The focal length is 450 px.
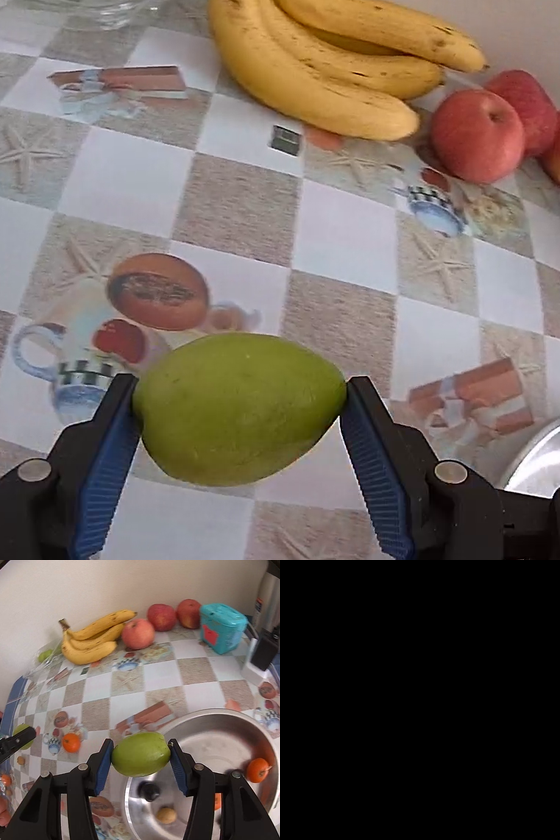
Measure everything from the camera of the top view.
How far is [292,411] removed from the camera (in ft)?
0.324

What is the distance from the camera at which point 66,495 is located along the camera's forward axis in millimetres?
66

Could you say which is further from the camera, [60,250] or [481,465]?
[481,465]

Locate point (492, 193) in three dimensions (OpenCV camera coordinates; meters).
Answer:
(0.174, -0.068, 0.335)

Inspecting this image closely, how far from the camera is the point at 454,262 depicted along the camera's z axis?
289 mm

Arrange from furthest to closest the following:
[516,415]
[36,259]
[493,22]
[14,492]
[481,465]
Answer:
[493,22], [516,415], [481,465], [36,259], [14,492]

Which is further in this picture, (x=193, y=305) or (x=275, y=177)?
(x=275, y=177)

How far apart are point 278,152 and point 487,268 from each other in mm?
167

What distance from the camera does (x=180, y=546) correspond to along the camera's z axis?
17.9 cm

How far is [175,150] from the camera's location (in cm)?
25.8

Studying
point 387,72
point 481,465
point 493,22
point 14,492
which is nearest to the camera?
point 14,492

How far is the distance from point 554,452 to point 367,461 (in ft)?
0.794

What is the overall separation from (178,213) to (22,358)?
114 millimetres

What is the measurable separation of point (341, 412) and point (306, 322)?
0.130m

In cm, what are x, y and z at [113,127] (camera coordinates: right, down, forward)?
(-10.1, -9.3, 25.2)

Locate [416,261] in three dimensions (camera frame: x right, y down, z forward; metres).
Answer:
(0.087, -0.012, 0.278)

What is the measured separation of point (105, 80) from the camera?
0.268m

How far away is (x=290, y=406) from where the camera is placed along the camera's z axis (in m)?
0.099

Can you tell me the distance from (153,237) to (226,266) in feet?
0.139

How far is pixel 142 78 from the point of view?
0.911 feet

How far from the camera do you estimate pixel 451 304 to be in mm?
274

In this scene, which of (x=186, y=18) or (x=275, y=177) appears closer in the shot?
(x=275, y=177)

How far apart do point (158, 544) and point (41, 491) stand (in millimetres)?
141
